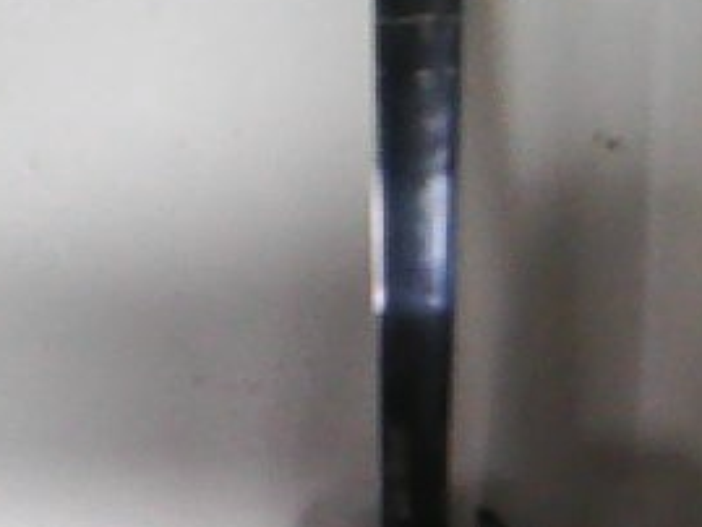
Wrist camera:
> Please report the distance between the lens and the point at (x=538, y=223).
4.5 inches
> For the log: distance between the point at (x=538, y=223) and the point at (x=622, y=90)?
0.5 inches
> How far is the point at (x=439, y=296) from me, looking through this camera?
4.5 inches
